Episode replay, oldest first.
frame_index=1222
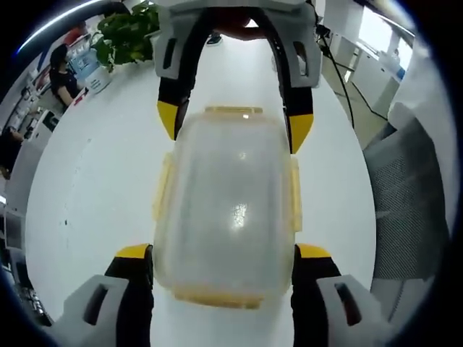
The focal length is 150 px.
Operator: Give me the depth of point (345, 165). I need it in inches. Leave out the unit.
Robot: 7.7
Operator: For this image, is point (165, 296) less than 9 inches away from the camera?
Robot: yes
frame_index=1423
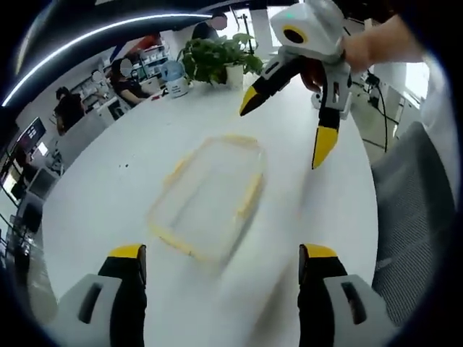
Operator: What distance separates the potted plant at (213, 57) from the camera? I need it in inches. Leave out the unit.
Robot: 19.2
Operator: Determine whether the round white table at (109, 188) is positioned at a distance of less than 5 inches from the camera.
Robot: no
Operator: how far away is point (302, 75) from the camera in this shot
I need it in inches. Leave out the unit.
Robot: 6.8
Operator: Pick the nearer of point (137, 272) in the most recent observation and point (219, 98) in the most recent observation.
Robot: point (137, 272) in the most recent observation
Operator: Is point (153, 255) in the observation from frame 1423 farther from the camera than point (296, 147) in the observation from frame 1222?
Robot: yes
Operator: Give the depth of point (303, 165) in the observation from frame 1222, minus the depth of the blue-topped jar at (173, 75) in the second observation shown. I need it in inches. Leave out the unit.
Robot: -17.0
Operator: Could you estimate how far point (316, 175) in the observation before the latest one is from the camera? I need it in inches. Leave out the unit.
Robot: 7.6
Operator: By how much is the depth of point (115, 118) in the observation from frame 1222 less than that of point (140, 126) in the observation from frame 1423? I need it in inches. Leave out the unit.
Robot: 10.3
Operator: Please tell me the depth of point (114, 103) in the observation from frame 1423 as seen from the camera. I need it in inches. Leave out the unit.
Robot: 78.4
